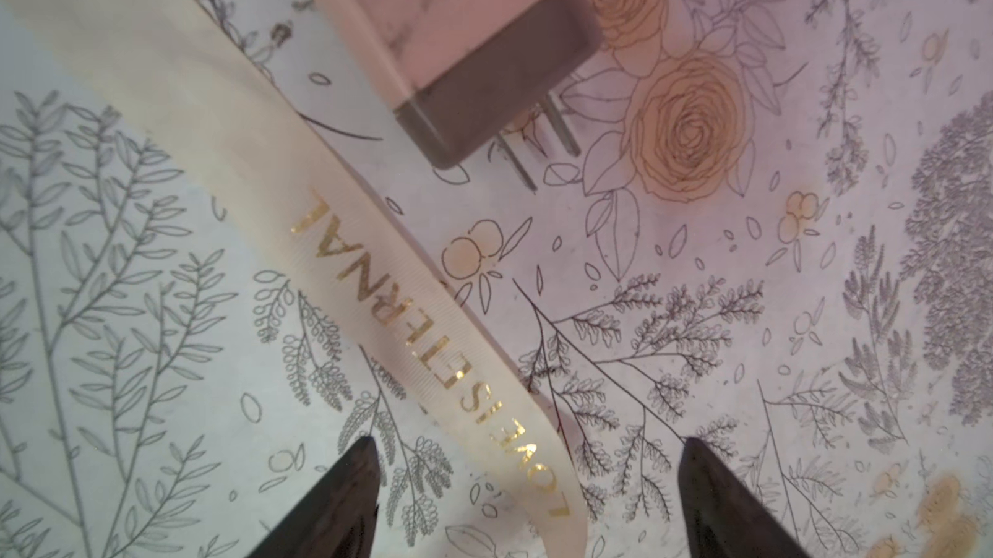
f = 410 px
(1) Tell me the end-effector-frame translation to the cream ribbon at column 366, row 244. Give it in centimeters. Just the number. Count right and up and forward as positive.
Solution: (-4, 4, 3)
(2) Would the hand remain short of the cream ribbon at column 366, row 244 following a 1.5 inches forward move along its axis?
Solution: no
